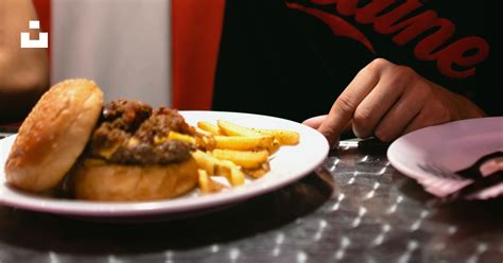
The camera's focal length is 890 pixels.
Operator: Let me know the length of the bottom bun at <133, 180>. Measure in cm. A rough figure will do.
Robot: 10
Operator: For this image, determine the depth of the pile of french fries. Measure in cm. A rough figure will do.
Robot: 81
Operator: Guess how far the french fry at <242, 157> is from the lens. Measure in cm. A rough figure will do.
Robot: 79
